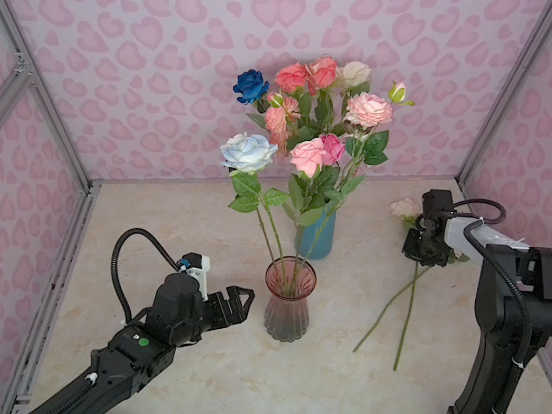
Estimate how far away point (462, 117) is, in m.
1.10
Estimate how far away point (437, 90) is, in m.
1.04
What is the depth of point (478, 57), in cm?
97.0
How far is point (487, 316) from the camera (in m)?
0.57
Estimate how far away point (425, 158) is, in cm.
121.2
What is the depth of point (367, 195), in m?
1.20
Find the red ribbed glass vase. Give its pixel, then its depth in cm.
(289, 280), 82.2 cm
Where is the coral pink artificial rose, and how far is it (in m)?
(290, 77), 0.814 m
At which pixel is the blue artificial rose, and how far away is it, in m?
(252, 87), 0.793 m
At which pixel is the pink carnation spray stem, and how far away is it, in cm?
(278, 117), 76.3 cm
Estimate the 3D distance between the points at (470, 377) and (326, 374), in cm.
30.3
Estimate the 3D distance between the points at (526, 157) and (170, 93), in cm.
92.5
